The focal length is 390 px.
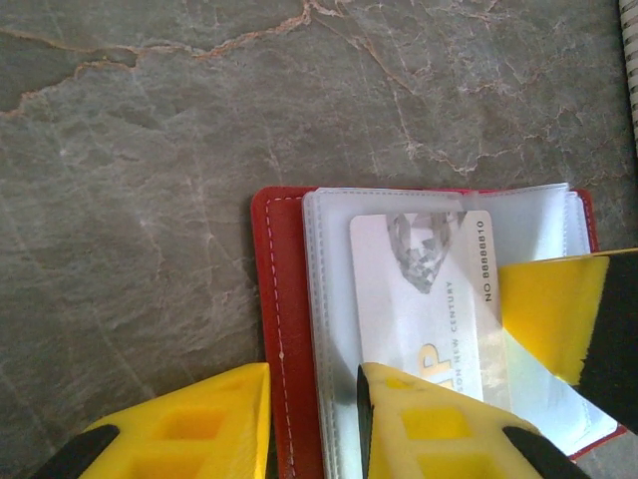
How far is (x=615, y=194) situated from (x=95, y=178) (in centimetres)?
23.4

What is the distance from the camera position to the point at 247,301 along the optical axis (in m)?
0.095

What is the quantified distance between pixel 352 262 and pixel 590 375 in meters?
0.067

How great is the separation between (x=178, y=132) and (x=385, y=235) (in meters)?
0.057

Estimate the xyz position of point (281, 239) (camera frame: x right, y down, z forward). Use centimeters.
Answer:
(-0.8, 0.0, 9.7)

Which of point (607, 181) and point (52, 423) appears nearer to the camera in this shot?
point (52, 423)

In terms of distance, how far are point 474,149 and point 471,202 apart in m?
0.031

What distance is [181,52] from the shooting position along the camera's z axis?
0.094m

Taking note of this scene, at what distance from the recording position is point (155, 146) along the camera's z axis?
0.088 metres

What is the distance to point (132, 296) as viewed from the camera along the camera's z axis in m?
0.083

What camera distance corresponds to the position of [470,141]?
0.145m

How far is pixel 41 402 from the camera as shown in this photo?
2.86 inches

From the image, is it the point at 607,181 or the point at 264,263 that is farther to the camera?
the point at 607,181

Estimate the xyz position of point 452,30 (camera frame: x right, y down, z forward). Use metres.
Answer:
(0.052, -0.080, 0.147)

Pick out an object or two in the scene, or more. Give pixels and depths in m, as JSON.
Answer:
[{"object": "grey stone-look table", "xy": [150, 149], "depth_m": 0.088}]

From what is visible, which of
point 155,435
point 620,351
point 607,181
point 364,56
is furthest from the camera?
point 607,181

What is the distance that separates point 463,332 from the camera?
0.114 m

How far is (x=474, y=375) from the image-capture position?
11.5cm
